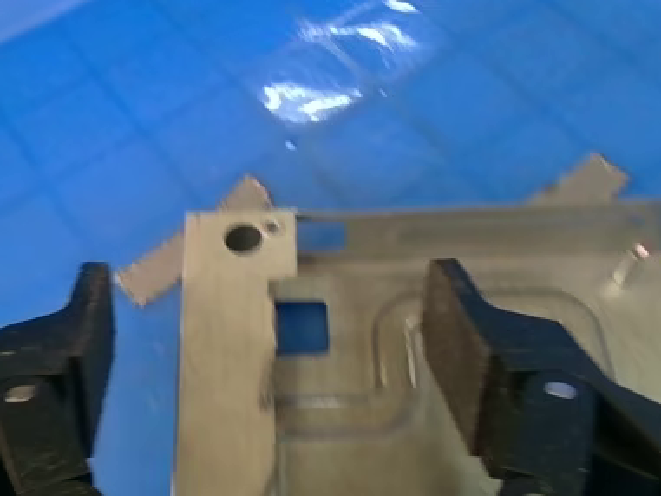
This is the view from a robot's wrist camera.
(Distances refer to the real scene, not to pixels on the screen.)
### Pixel (379, 215) from pixel (224, 470), distance? A rough figure will do.
4 in

### Please verify whether the lens is less than 5.7 in from pixel (205, 184).
no

### Tell me which of pixel (547, 127) and pixel (224, 470) is more distant from the lens.
pixel (547, 127)

### For the log: distance between pixel (585, 217) and pixel (332, 32)? A rough figure will do.
6 in

### How much more distant than pixel (585, 217) is pixel (528, 42)? A rough figure will do.
3 in

### what is distance of pixel (379, 215) to the camera
A rough figure will do.
10 in

